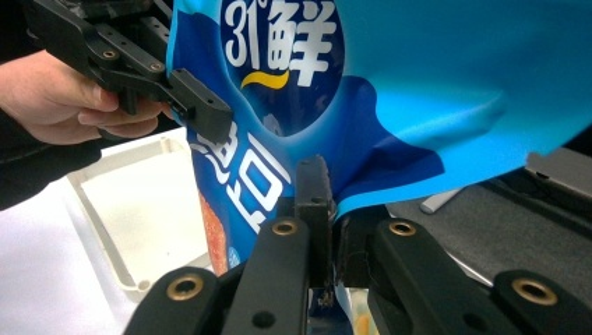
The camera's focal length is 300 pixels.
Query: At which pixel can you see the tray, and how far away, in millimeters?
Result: (140, 203), 522 mm
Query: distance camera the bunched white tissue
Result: not found
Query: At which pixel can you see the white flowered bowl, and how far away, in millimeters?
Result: not visible
